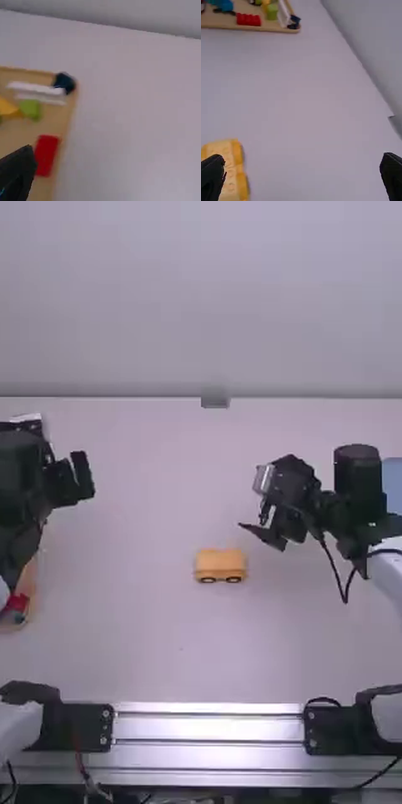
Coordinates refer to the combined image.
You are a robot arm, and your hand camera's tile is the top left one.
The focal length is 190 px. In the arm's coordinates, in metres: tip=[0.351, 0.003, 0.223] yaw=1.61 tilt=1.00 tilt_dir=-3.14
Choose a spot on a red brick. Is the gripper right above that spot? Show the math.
Red brick: pixel (46, 154)
Where the gripper would land: (119, 186)
Offset right in the image: about -0.121 m
Offset up in the image: about 0.047 m
Image right, in the arm's axes = (cos(yaw), sin(yaw)) = (cos(1.61), sin(1.61)) = (-0.039, 0.999)
Image up, in the arm's axes = (-sin(yaw), cos(yaw)) = (-0.999, -0.039)
Move = offset right * image right + offset up * image up = -0.121 * (-0.039, 0.999) + 0.047 * (-0.999, -0.039) = (-0.042, -0.123) m
Goal = tip + move = (0.351, 0.003) + (-0.042, -0.123) = (0.309, -0.120) m
Length of the move = sqrt((-0.042)^2 + (-0.123)^2) = 0.130 m
Lined up (within 0.02 m)? 0.130 >= 0.02, so no
